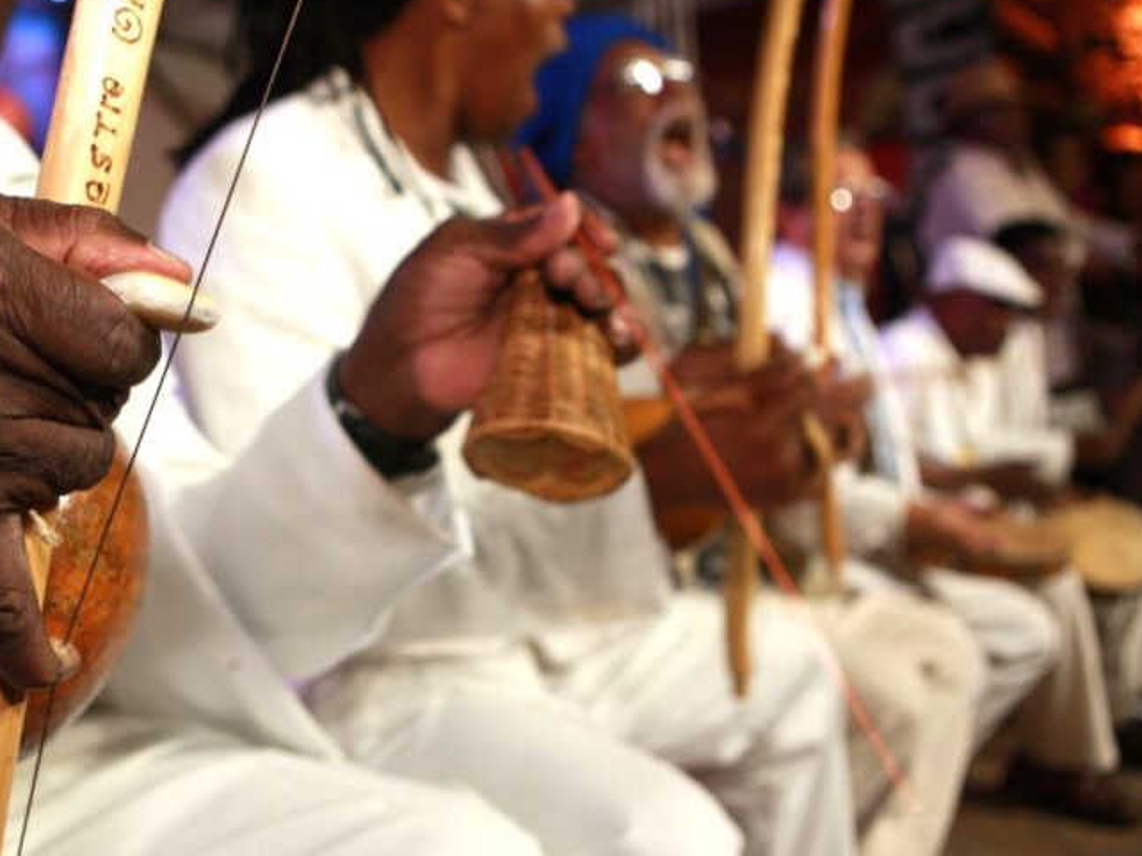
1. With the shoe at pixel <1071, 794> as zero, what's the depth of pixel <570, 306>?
-5.7 ft
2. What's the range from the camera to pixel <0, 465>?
4.8 ft
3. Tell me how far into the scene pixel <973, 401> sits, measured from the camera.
14.2 ft
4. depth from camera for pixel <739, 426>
7.4 ft
